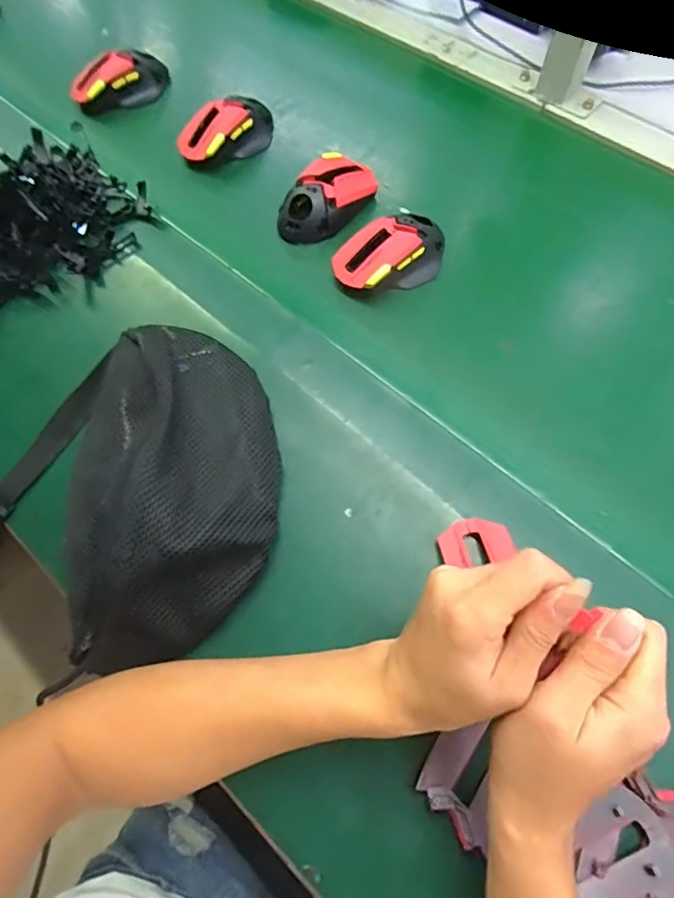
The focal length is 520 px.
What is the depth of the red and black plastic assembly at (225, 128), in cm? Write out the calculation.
Edges: (176, 146), (273, 117)
Physical span: about 11.3 cm
Apparent span = sqrt((273 - 176)^2 + (146 - 117)^2) = 101 px
Depth = focal length * physical span / apparent span = 520 * 11.3 / 101 = 58.2 cm
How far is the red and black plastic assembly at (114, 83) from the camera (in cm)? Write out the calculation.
Edges: (69, 92), (169, 72)
Physical span: about 12.3 cm
Apparent span = sqrt((169 - 69)^2 + (92 - 72)^2) = 102 px
Depth = focal length * physical span / apparent span = 520 * 12.3 / 102 = 62.7 cm
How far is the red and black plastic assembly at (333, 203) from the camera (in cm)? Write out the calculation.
Edges: (283, 240), (361, 163)
Physical span: about 11.4 cm
Apparent span = sqrt((361 - 283)^2 + (240 - 163)^2) = 110 px
Depth = focal length * physical span / apparent span = 520 * 11.4 / 110 = 53.9 cm
